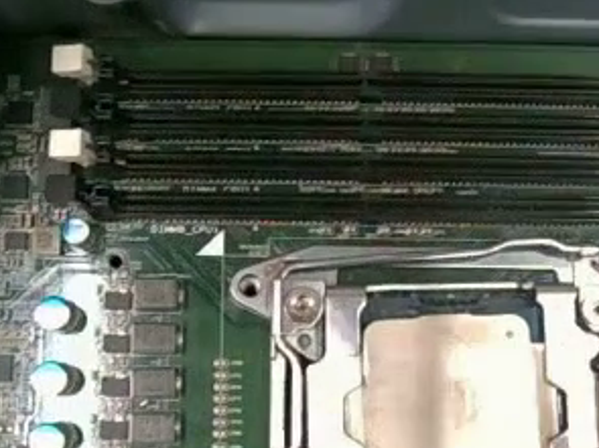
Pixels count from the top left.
[request] Let me check the distance from the cpu cover near (323, 408) to the surface at (309, 114).
[reply] Measured in 3D, the distance from the cpu cover near (323, 408) to the surface at (309, 114) is 2.8 inches.
[request] Let me check the distance from the surface at (57, 118) to the surface at (224, 341).
[reply] Measured in 3D, the distance from the surface at (57, 118) to the surface at (224, 341) is 2.7 inches.
[request] Let me check the distance from the surface at (340, 288) to the surface at (575, 59).
[reply] Measured in 3D, the distance from the surface at (340, 288) to the surface at (575, 59) is 3.3 inches.
[request] Let me check the distance from the surface at (1, 264) to the surface at (240, 193).
[reply] Measured in 3D, the distance from the surface at (1, 264) to the surface at (240, 193) is 2.4 inches.
[request] From the viewpoint of this shot, is the surface at (1, 264) under 5 inches away? Return a boolean.
[reply] false
[request] What depth would a depth sensor at the camera report for the cpu cover near (323, 408)?
[reply] Relative to the camera, the cpu cover near (323, 408) sits at a depth of 7.1 inches.
